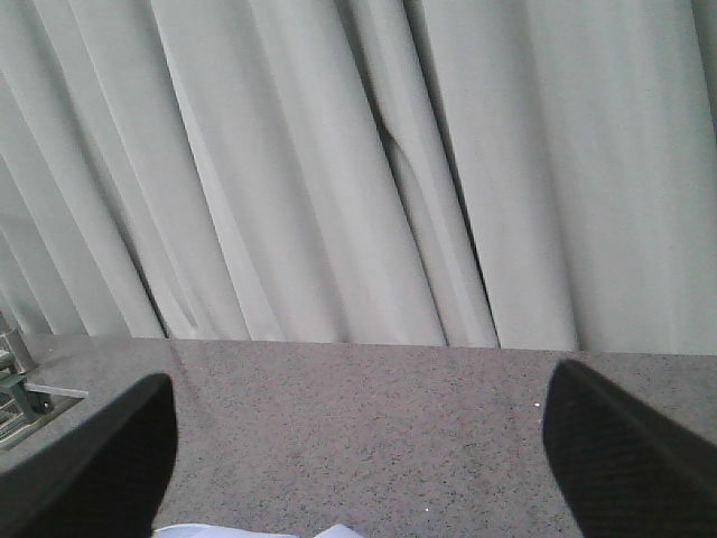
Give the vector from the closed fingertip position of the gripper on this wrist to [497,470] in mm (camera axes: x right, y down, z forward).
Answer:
(125, 166, 396)

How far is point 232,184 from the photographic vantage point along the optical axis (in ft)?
2.613

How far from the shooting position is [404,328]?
772mm

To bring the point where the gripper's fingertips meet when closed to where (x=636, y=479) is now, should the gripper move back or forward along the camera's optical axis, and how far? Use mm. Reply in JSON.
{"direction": "back", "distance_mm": 35}

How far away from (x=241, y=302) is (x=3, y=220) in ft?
2.148

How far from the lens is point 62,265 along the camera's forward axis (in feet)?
3.736

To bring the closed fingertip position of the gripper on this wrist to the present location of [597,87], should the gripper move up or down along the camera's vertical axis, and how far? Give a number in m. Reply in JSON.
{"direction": "up", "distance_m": 0.200}

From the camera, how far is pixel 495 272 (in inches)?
26.16

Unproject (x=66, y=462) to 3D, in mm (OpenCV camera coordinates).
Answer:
(-43, 29, 80)

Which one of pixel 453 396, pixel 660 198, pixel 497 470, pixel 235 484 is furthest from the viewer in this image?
pixel 453 396

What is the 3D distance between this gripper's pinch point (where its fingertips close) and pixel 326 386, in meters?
0.636

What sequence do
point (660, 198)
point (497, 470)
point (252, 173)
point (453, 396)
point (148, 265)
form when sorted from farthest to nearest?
point (148, 265)
point (252, 173)
point (453, 396)
point (660, 198)
point (497, 470)

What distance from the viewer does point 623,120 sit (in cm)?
54.4

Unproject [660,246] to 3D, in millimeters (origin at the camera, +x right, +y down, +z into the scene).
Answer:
(304, -12, 565)

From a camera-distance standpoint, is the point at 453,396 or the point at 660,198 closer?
the point at 660,198

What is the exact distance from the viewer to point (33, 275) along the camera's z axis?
1228 millimetres

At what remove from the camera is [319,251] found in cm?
81.8

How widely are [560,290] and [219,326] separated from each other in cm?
58.7

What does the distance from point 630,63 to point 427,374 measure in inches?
16.16

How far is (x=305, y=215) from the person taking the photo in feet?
2.628

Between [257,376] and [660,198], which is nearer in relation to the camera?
[660,198]

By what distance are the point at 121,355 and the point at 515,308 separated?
2.468 ft

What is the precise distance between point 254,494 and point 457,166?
1.394ft

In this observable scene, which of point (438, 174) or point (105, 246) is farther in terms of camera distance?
point (105, 246)

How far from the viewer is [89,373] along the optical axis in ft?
3.310

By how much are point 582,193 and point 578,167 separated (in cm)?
2.9

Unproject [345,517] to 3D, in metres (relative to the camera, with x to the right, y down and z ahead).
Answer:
(-0.016, 0.240, 0.509)
